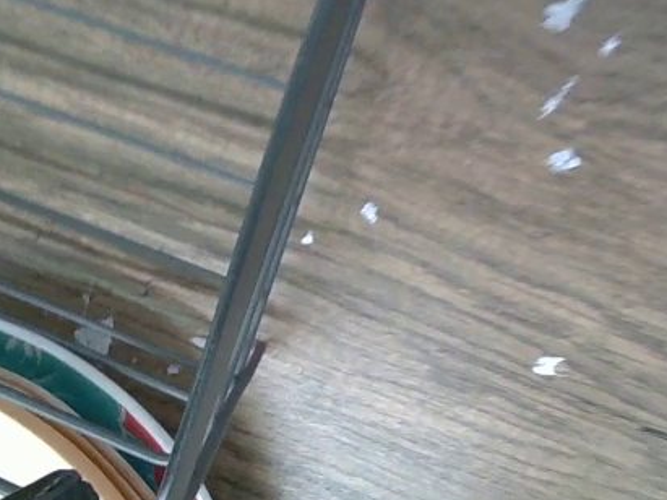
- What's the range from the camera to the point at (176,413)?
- 0.234 meters
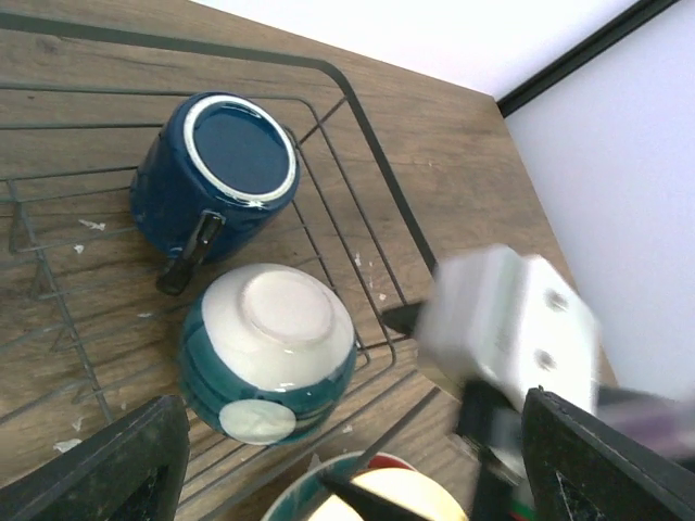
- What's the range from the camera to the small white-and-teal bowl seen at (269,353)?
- 0.228 meters
